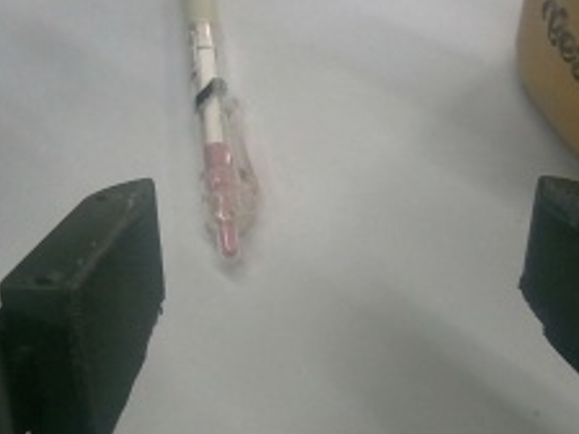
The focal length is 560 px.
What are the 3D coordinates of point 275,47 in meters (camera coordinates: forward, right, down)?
(0.200, -0.005, -0.060)

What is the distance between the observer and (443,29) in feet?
0.631

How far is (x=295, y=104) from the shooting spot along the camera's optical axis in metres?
0.183

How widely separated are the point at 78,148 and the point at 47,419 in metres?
0.131

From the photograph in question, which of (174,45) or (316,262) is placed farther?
(174,45)

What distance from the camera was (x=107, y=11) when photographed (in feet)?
0.748

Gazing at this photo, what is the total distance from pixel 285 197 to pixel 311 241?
0.017m

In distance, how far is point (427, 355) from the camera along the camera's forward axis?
130 mm

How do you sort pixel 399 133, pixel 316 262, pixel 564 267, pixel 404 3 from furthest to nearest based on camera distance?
pixel 404 3, pixel 399 133, pixel 316 262, pixel 564 267

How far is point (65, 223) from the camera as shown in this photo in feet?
0.276

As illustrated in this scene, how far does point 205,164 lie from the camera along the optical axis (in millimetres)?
165

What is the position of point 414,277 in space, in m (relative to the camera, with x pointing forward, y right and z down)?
(0.142, 0.032, 0.015)

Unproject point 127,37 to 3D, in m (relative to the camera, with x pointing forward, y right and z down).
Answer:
(0.216, -0.061, -0.069)

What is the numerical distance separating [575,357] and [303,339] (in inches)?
2.61

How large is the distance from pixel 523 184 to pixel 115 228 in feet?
0.375

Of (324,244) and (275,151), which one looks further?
(275,151)

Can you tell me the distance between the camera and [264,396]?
0.131m

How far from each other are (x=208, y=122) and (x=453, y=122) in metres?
0.074

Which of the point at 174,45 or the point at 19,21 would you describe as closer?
the point at 174,45

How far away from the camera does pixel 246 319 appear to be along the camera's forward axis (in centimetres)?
14.3

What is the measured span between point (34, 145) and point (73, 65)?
3.9 centimetres

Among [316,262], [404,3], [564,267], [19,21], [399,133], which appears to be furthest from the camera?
[19,21]

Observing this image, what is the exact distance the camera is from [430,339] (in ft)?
0.433
